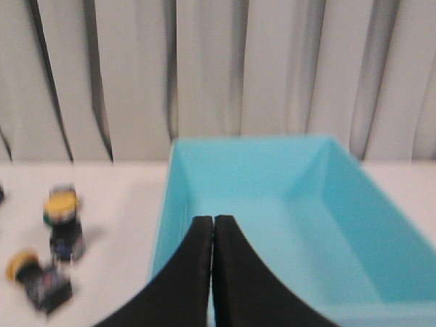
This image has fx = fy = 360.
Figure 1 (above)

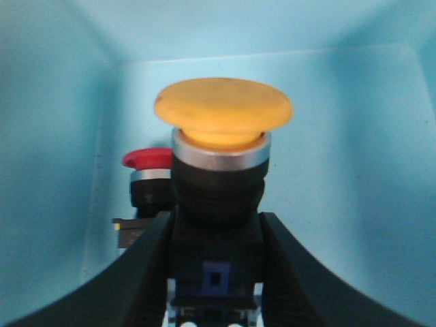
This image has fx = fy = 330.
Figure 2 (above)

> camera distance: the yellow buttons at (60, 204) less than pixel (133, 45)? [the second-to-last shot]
Yes
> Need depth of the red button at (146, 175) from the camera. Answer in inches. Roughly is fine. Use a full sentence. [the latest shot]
The z-distance from the camera to the red button at (146, 175) is 7 in.
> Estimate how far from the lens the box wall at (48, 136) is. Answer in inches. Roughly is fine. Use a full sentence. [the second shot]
Relative to the camera, the box wall at (48, 136) sits at a depth of 7 in.
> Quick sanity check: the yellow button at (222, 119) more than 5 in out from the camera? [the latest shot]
No
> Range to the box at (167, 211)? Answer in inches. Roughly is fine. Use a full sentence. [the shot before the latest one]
As far as I can tell, the box at (167, 211) is 15 in from the camera.
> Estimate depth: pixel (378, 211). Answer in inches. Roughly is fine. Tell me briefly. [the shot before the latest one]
Looking through the camera, pixel (378, 211) is about 16 in away.
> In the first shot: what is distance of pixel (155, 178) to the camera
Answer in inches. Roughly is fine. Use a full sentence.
The distance from the camera to pixel (155, 178) comes out to 25 in.
